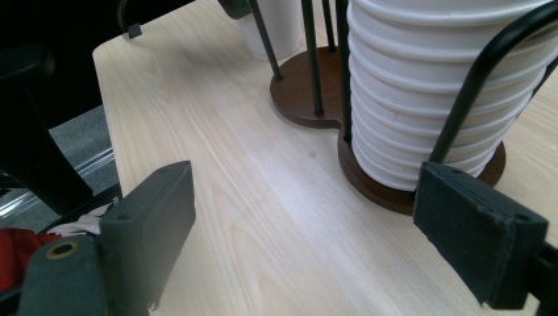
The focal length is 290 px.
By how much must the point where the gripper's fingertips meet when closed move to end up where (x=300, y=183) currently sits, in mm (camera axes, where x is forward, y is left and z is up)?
(101, -8, -13)

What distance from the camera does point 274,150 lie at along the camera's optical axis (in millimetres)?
239

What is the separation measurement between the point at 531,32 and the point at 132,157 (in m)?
0.29

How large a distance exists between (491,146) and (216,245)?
176 millimetres

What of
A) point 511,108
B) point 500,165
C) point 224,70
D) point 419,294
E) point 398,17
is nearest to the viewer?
point 398,17

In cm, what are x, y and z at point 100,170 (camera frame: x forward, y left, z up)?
(122.5, 76.6, -5.6)

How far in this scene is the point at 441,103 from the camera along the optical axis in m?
0.12

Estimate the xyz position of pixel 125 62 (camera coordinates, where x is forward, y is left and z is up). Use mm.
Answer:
(400, 215, 133)

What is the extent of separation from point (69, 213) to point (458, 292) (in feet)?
1.71

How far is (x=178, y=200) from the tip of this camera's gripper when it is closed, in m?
0.05

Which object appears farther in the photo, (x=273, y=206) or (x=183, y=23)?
(x=183, y=23)

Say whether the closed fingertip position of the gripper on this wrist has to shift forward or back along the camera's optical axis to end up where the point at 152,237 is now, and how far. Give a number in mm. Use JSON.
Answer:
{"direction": "back", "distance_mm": 44}

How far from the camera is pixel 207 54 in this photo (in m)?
0.36

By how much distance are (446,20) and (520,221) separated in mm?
67

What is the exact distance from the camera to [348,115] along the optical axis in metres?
0.20

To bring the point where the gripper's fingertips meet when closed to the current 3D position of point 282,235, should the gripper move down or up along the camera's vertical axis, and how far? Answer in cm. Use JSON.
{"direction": "down", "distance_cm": 4.5}

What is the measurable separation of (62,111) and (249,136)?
131.5 cm

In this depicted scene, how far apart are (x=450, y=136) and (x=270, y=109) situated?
0.568 ft

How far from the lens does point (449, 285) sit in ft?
0.50

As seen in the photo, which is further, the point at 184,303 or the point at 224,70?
the point at 224,70

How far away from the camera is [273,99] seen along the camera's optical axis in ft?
0.87

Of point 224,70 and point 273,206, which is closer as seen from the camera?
point 273,206

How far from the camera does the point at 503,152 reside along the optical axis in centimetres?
18.3

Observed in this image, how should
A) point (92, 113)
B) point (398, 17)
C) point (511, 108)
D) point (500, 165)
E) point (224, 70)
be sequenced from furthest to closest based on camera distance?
point (92, 113) → point (224, 70) → point (500, 165) → point (511, 108) → point (398, 17)

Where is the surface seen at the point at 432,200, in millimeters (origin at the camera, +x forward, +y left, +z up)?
(86, -47, -13)

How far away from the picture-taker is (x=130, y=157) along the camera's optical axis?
0.27 m

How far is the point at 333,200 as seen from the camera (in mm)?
199
